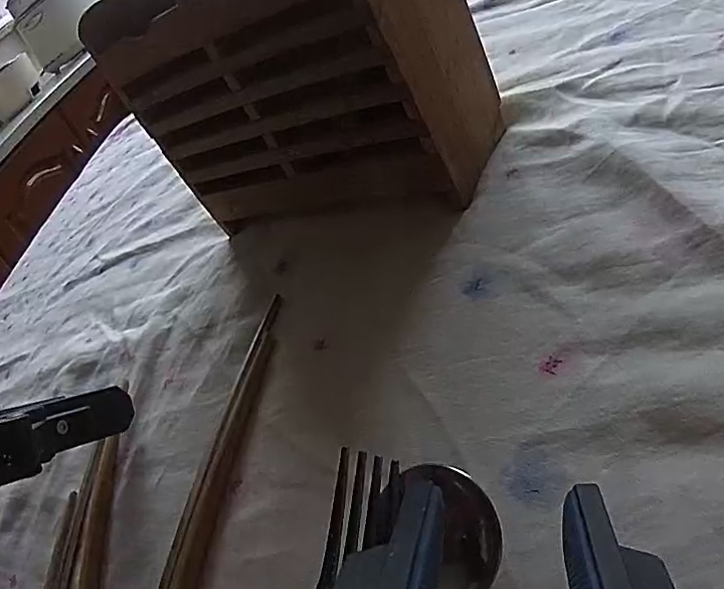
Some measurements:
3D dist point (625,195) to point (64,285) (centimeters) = 36.8
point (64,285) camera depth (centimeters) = 40.4
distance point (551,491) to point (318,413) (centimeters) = 8.3
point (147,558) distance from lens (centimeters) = 18.9
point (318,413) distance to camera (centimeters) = 19.6
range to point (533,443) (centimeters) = 15.0
